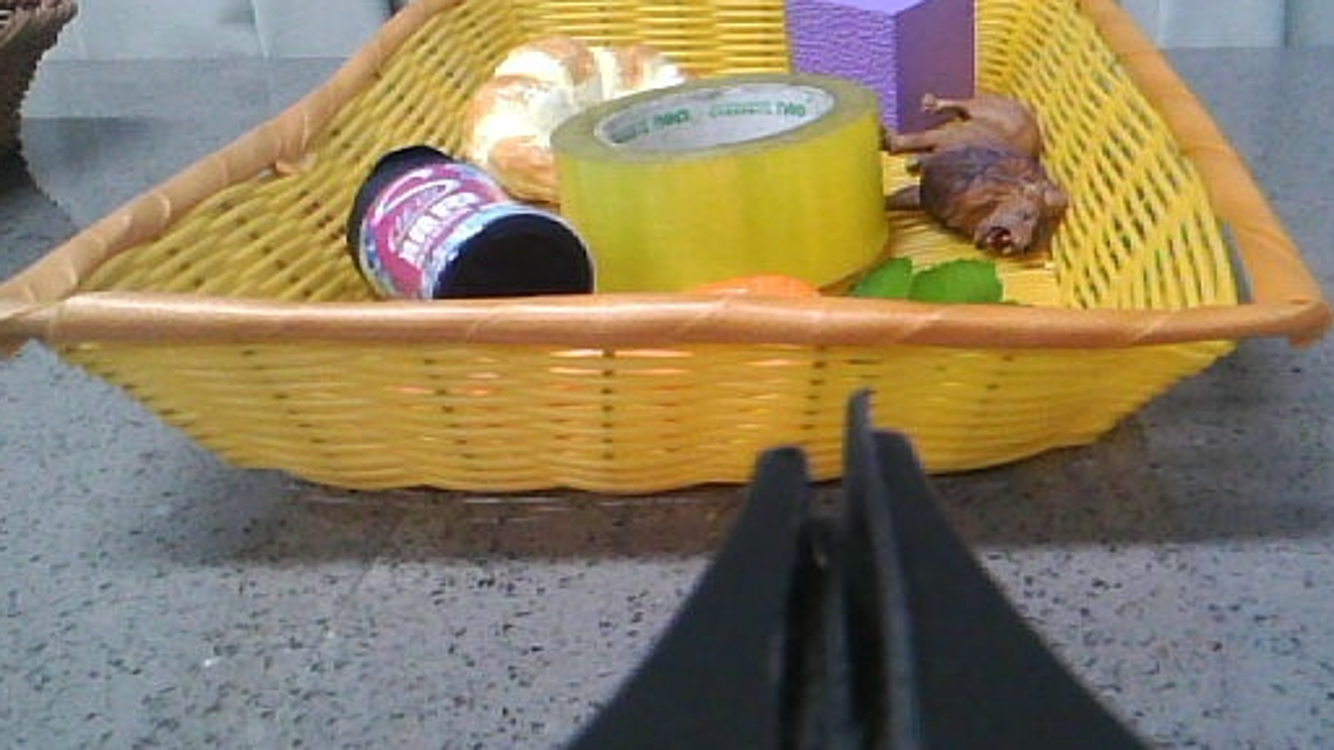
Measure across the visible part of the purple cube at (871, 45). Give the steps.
Actual size ~ 8.0 cm
Endpoints: (790, 45), (975, 45)
Apparent size = 975 - 790 = 185 px
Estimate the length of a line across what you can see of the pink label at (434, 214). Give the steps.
Actual size ~ 4.4 cm
Endpoints: (370, 279), (477, 172)
Apparent size = sqrt((477 - 370)**2 + (279 - 172)**2) = 151 px
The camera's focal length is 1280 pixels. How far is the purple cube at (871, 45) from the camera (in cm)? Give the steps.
Distance = focal length * actual size / apparent size = 1280 * 8.0 / 185 = 55.4 cm
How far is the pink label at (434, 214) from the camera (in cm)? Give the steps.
Distance = focal length * actual size / apparent size = 1280 * 4.4 / 151 = 37.3 cm
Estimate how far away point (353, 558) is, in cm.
29.8
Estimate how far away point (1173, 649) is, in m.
0.260
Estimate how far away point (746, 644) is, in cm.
8.0
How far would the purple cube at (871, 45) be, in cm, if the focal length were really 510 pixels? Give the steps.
Distance = focal length * actual size / apparent size = 510 * 8.0 / 185 = 22.1 cm
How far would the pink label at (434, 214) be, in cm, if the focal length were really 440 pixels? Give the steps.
Distance = focal length * actual size / apparent size = 440 * 4.4 / 151 = 12.8 cm
